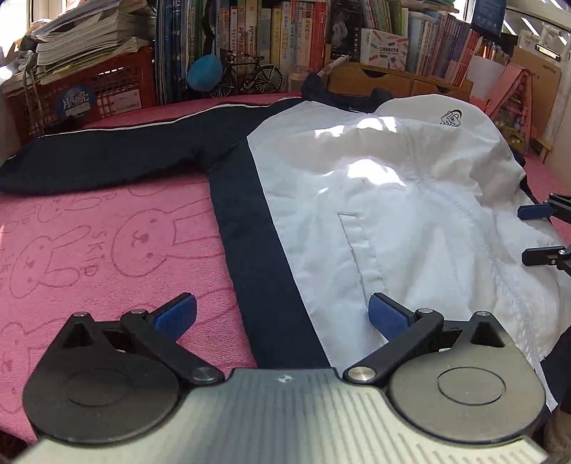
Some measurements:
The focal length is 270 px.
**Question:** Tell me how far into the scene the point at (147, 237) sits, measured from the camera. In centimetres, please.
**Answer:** 20.3

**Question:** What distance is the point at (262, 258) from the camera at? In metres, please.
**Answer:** 0.186

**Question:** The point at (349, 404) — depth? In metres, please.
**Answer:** 0.049

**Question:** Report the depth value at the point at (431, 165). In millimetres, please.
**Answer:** 290

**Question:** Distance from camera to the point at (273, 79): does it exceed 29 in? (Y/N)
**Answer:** N.

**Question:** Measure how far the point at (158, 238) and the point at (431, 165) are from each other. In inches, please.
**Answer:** 12.3

